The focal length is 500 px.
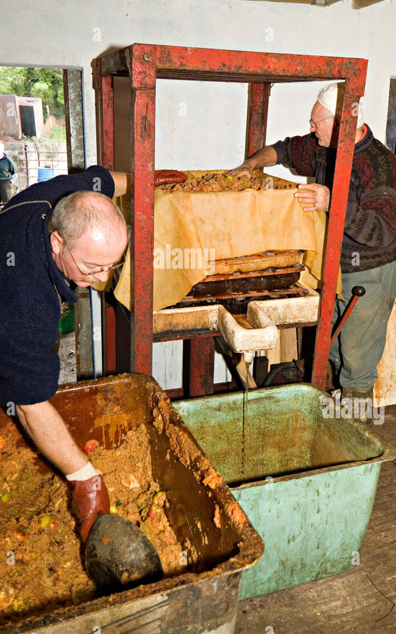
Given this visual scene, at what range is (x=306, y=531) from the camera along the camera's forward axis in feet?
8.01

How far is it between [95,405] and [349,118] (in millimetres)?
1976

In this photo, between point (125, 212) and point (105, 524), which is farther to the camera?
point (125, 212)

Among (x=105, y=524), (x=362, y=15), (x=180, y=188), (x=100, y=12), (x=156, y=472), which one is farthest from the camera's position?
(x=362, y=15)

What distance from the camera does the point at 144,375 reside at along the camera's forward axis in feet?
7.96

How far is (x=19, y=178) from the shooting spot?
44.4 ft

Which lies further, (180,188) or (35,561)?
(180,188)

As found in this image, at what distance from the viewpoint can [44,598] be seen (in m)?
1.76

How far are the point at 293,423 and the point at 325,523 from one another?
0.68 meters

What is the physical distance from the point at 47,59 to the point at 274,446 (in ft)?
9.87

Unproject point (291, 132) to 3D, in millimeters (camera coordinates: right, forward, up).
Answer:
(798, 4201, 1577)

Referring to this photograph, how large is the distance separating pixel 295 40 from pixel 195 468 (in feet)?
11.7

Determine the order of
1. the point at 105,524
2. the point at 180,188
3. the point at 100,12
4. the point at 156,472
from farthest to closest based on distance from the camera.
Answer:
1. the point at 100,12
2. the point at 180,188
3. the point at 156,472
4. the point at 105,524

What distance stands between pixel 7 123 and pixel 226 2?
1402 centimetres

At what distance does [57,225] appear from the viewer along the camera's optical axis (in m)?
1.92

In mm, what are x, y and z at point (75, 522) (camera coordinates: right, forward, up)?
(-485, 2018, -809)

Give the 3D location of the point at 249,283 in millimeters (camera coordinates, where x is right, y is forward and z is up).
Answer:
(301, 2927, 196)

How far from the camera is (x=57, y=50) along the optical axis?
3.39 meters

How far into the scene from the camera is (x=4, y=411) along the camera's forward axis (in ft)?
7.34

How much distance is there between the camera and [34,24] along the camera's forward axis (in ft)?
10.8

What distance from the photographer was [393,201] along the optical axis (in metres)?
3.32

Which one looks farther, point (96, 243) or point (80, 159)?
point (80, 159)

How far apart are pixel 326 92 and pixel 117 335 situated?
225 centimetres
